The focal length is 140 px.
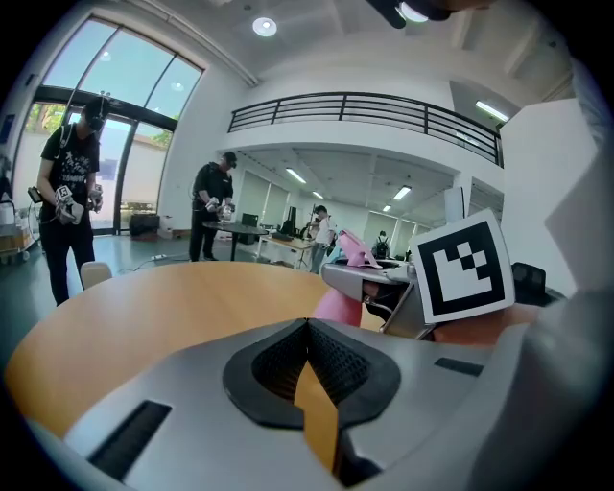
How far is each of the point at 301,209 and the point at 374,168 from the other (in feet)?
11.072

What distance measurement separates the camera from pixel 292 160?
3232mm

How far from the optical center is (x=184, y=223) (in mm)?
2664

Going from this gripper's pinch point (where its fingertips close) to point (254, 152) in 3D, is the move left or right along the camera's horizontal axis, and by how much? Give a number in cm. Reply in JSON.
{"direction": "left", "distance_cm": 133.0}

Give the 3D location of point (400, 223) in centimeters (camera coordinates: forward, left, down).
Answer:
(448.3, -326.3, -84.6)

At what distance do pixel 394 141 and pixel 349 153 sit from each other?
3.075ft

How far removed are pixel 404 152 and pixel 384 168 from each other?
1.009 metres

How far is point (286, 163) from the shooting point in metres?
3.526

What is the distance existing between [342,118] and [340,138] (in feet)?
1.786

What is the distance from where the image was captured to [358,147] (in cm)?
173.2

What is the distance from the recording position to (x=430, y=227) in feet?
13.570

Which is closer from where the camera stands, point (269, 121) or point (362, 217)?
point (269, 121)

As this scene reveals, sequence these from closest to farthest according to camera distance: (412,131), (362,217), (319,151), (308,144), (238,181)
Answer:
1. (412,131)
2. (308,144)
3. (319,151)
4. (238,181)
5. (362,217)

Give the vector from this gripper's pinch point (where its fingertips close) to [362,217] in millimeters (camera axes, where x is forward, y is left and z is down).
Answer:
(4686, -1928, -1135)

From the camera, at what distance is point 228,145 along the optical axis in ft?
8.391

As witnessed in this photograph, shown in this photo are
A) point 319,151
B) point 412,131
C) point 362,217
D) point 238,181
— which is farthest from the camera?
point 362,217

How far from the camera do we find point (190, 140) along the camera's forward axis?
2.099m

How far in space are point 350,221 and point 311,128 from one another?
352.0 centimetres

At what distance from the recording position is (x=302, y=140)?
6.466 feet

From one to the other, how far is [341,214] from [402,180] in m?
2.581

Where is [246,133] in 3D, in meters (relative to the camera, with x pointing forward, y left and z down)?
(2.359, 1.224, -2.325)

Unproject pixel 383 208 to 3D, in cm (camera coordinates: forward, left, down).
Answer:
(454.6, -263.5, -136.5)

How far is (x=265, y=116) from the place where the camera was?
2.319 m

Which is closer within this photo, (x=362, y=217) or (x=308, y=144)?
(x=308, y=144)

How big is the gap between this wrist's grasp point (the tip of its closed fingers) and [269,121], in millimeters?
3477
